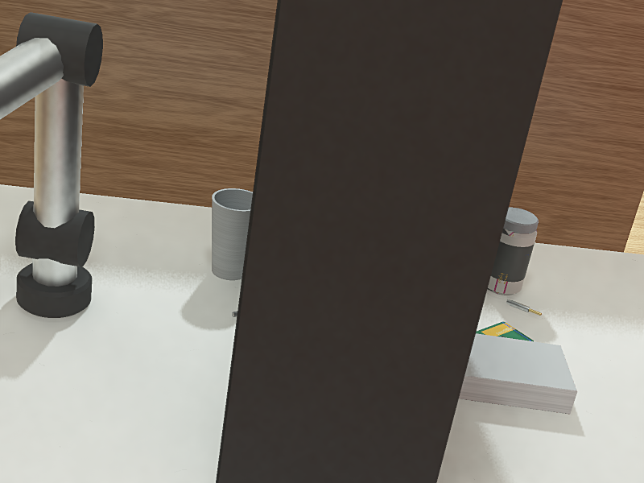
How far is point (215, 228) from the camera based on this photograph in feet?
4.12

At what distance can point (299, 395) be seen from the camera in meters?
0.84

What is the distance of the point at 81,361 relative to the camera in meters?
1.08

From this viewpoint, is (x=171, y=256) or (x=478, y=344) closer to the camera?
(x=478, y=344)

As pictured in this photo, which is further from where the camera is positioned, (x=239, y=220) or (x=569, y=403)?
(x=239, y=220)

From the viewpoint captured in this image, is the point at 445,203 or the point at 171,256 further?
the point at 171,256

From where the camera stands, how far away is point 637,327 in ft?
4.39

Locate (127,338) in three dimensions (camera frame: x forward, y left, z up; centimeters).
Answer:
(113.1, 22.7, -11.3)

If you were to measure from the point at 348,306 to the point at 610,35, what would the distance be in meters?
1.06

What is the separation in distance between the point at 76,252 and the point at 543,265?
0.72 m

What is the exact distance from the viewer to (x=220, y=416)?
102.7 centimetres

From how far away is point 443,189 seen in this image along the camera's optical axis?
0.74 m

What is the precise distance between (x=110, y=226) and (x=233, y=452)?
586 mm

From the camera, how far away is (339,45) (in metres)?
0.70

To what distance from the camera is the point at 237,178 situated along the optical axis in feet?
5.69

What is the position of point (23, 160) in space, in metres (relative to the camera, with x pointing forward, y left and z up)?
(1.696, 0.523, 0.142)

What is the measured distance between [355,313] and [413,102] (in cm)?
18.6
